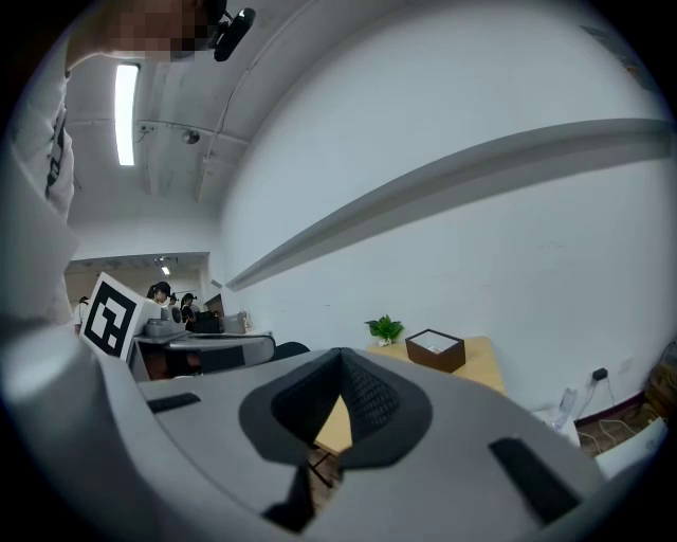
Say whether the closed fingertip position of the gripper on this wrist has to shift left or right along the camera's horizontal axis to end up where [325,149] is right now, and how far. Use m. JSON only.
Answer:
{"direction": "left", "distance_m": 0.082}

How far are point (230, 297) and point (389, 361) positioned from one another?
3.55m

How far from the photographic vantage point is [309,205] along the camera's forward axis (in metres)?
0.97

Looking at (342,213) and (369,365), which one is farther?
(342,213)

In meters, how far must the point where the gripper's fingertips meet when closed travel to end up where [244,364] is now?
0.10

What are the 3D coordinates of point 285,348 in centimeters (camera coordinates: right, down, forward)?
(-40.7, 58.1, 109.2)

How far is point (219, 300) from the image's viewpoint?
10.225ft

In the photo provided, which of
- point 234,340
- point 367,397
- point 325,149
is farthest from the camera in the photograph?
point 325,149

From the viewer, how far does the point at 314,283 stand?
122.0 centimetres

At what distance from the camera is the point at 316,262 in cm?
118.6

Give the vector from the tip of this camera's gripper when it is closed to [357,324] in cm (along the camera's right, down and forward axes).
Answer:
(11.9, 29.0, 88.9)

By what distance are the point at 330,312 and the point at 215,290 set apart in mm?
3467

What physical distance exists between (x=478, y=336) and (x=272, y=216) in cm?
161.3

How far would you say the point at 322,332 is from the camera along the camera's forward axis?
1207 millimetres

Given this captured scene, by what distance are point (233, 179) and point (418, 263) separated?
298.3 centimetres

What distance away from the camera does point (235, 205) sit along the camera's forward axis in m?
2.03

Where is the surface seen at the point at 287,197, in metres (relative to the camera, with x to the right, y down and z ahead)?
(-0.401, -0.564, 1.126)

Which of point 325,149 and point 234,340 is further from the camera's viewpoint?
point 325,149

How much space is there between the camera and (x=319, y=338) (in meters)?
1.23

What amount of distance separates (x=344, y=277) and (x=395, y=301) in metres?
0.36

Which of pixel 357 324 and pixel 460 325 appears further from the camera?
pixel 357 324

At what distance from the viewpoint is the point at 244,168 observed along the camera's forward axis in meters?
1.80

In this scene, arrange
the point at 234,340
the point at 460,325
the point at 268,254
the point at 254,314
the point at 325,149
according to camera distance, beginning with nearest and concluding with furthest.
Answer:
the point at 234,340 < the point at 460,325 < the point at 325,149 < the point at 268,254 < the point at 254,314

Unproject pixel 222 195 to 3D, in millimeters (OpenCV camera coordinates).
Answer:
(-2371, -1540, 2637)

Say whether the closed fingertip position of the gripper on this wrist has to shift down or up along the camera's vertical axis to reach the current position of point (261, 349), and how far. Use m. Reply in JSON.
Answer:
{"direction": "down", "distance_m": 0.031}

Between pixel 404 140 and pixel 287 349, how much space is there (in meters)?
1.45

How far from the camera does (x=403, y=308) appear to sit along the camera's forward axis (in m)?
0.80
